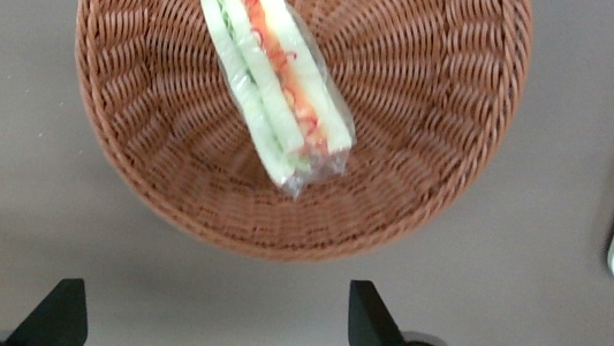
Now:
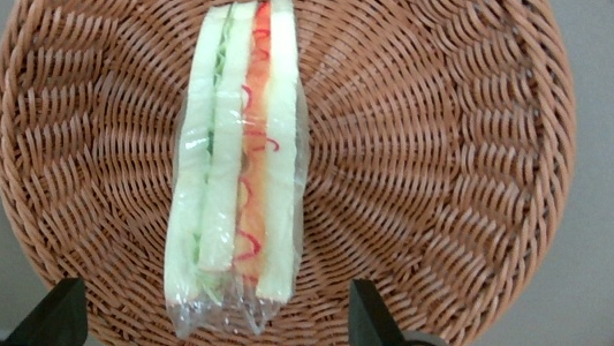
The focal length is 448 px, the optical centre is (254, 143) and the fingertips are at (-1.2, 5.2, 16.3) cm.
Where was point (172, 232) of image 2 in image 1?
[258, 142]
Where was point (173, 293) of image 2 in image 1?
[279, 177]
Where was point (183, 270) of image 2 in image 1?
[277, 160]
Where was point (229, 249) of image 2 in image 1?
[298, 132]
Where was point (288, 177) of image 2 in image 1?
[312, 69]
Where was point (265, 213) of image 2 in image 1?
[309, 99]
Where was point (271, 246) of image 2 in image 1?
[323, 116]
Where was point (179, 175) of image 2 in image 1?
[243, 108]
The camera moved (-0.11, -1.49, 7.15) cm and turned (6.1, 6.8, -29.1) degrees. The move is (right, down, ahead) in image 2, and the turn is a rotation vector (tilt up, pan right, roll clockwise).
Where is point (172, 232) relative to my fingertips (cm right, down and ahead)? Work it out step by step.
Match in image 1: (258, 142)
Lens distortion: small
Corrected for the turn = (258, 142) rotated by (-6.1, -6.8, 29.1) degrees = (195, 177)
Shift in y = 177 - 232 = -55 px
Pixels from centre = 177 - 143 = 34 px
Depth = (focal length * move down - pixels from centre * move ahead) / shift = (448 * (-1.49) - 34 * 7.15) / (-55) = (-667.52 - 243.1) / (-55) = -910.62 / (-55) = 16.6 cm
Right of the camera = (x - centre x) * depth / focal length = (172 - 254) * 16.6 / 448 = -3.0 cm
Down from the camera = (y - centre y) * depth / focal length = (232 - 143) * 16.6 / 448 = 3.3 cm
Offset = (right, down, depth) - fingertips = (-3.0, 3.3, 16.6) - (-1.2, 5.2, 16.3) = (-1.8, -1.9, 0.3) cm
Would closing now pinch that exact spot? no
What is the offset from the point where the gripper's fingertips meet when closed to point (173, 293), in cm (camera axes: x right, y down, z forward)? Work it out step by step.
Match in image 1: (279, 177)
Lens distortion: small
Corrected for the turn = (279, 177) rotated by (-6.1, -6.8, 29.1) degrees = (196, 218)
Shift in y = 218 - 293 = -75 px
Pixels from centre = 218 - 143 = 75 px
Depth = (focal length * move down - pixels from centre * move ahead) / shift = (448 * (-1.49) - 75 * 7.15) / (-75) = (-667.52 - 536.25) / (-75) = -1203.77 / (-75) = 16.1 cm
Right of the camera = (x - centre x) * depth / focal length = (173 - 254) * 16.1 / 448 = -2.9 cm
Down from the camera = (y - centre y) * depth / focal length = (293 - 143) * 16.1 / 448 = 5.4 cm
Offset = (right, down, depth) - fingertips = (-2.9, 5.4, 16.1) - (-1.2, 5.2, 16.3) = (-1.7, 0.2, -0.2) cm
Would closing now pinch that exact spot? yes
